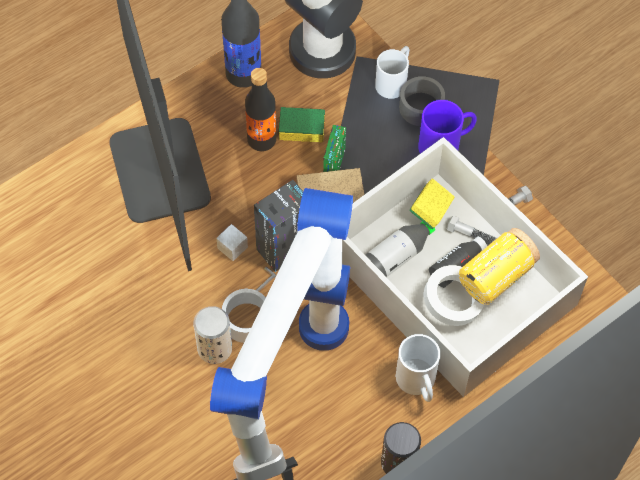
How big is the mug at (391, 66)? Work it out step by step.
Actual size: about 9.7 cm
Opposite edges: (390, 97), (393, 50)
Apparent size = sqrt((393 - 390)^2 + (97 - 50)^2) = 47 px
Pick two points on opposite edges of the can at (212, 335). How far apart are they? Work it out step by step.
Actual size: about 6.4 cm
Opposite edges: (195, 337), (230, 333)
Apparent size = sqrt((230 - 195)^2 + (337 - 333)^2) = 35 px
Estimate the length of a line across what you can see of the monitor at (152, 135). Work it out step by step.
Actual size: about 16.9 cm
Opposite edges: (110, 147), (190, 126)
Apparent size = sqrt((190 - 110)^2 + (147 - 126)^2) = 83 px
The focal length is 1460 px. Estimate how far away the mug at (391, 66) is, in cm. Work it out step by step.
Distance from the camera = focal length * actual size / apparent size = 1460 * 9.7 / 47 = 301.3 cm
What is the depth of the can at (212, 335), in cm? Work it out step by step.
Distance from the camera = focal length * actual size / apparent size = 1460 * 6.4 / 35 = 267.0 cm
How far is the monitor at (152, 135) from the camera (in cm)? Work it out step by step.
Distance from the camera = focal length * actual size / apparent size = 1460 * 16.9 / 83 = 297.3 cm
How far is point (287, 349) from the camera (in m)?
2.785
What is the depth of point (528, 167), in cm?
384.8
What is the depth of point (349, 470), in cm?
267.1
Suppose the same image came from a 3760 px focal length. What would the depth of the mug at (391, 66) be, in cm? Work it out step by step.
Distance from the camera = focal length * actual size / apparent size = 3760 * 9.7 / 47 = 776.0 cm
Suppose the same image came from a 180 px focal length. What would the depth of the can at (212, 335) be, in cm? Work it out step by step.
Distance from the camera = focal length * actual size / apparent size = 180 * 6.4 / 35 = 32.9 cm
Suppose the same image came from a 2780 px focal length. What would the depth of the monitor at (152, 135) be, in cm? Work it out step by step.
Distance from the camera = focal length * actual size / apparent size = 2780 * 16.9 / 83 = 566.0 cm
